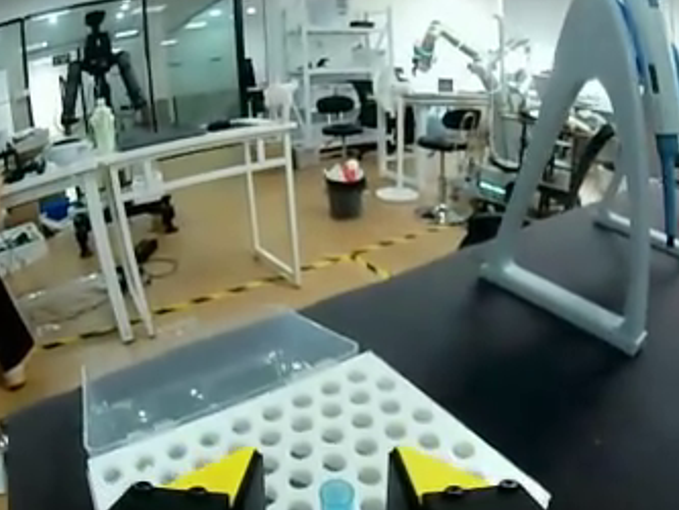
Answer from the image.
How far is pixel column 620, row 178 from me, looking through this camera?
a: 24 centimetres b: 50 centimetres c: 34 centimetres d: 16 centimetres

b

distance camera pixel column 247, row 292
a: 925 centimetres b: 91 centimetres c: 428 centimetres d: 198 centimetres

d

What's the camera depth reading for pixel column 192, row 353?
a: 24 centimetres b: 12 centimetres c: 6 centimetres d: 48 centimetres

a

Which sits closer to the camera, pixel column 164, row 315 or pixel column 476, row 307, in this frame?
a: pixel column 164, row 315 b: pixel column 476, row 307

b

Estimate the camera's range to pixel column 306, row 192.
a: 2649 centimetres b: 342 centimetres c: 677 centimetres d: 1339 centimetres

b

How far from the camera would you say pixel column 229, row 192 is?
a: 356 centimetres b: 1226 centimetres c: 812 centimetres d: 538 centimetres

a

